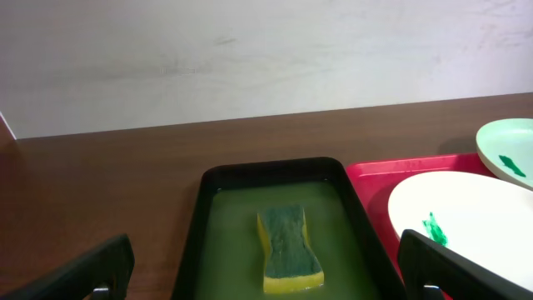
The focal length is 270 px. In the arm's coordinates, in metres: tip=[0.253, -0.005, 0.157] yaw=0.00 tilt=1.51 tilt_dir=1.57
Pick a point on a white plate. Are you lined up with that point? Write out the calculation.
White plate: at (480, 207)
Going straight down, the gripper lands: below the picture
Error right in the picture ≈ 0.247 m
Error up in the picture ≈ 0.180 m
Picture right, in the arm's axes = (cos(yaw), sin(yaw)) = (cos(0.00), sin(0.00)) = (1.000, 0.000)
Picture up, in the arm's axes = (-sin(yaw), cos(yaw)) = (0.000, 1.000)
Move = error right · picture right + error up · picture up = 0.247 · (1.000, 0.000) + 0.180 · (0.000, 1.000) = (0.247, 0.180) m
Goal = tip + move = (0.253, -0.005) + (0.247, 0.180) = (0.500, 0.175) m
Length of the move = √(0.247² + 0.180²) = 0.306 m
Lined up (within 0.02 m)? 0.306 ≥ 0.02, so no
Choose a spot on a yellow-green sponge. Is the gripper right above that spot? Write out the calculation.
Yellow-green sponge: at (293, 269)
Going straight down, the gripper lands: below the picture
Error right in the picture ≈ 0.015 m
Error up in the picture ≈ 0.093 m
Picture right, in the arm's axes = (cos(yaw), sin(yaw)) = (cos(0.00), sin(0.00)) = (1.000, 0.000)
Picture up, in the arm's axes = (-sin(yaw), cos(yaw)) = (0.000, 1.000)
Move = error right · picture right + error up · picture up = 0.015 · (1.000, 0.000) + 0.093 · (0.000, 1.000) = (0.015, 0.093) m
Goal = tip + move = (0.253, -0.005) + (0.015, 0.093) = (0.268, 0.088) m
Length of the move = √(0.015² + 0.093²) = 0.094 m
Lined up (within 0.02 m)? 0.094 ≥ 0.02, so no
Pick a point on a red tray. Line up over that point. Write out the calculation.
Red tray: at (376, 176)
Going straight down, the gripper lands: below the picture
Error right in the picture ≈ 0.150 m
Error up in the picture ≈ 0.258 m
Picture right, in the arm's axes = (cos(yaw), sin(yaw)) = (cos(0.00), sin(0.00)) = (1.000, 0.000)
Picture up, in the arm's axes = (-sin(yaw), cos(yaw)) = (0.000, 1.000)
Move = error right · picture right + error up · picture up = 0.150 · (1.000, 0.000) + 0.258 · (0.000, 1.000) = (0.150, 0.258) m
Goal = tip + move = (0.253, -0.005) + (0.150, 0.258) = (0.403, 0.253) m
Length of the move = √(0.150² + 0.258²) = 0.298 m
Lined up before moving (within 0.02 m)? 0.298 ≥ 0.02, so no
